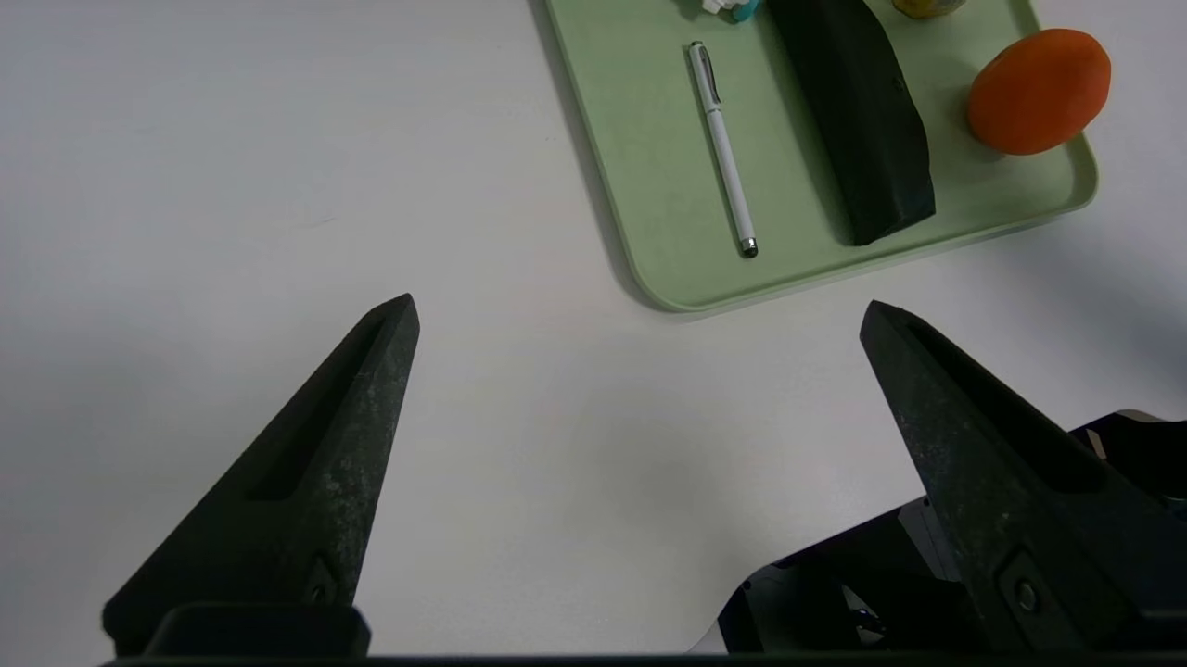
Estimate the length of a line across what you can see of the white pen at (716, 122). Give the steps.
Physical size: about 14.0 cm
Edge pixels: (695, 41), (753, 257)
Size in the image = sqrt((753 - 695)^2 + (257 - 41)^2) = 224 px
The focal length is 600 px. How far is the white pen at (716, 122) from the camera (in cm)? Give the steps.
Depth = focal length * physical size / size in the image = 600 * 14.0 / 224 = 37.5 cm
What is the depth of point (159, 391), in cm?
26.2
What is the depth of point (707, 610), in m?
0.308
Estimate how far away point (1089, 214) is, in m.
0.441
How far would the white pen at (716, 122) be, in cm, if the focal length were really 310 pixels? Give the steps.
Depth = focal length * physical size / size in the image = 310 * 14.0 / 224 = 19.4 cm
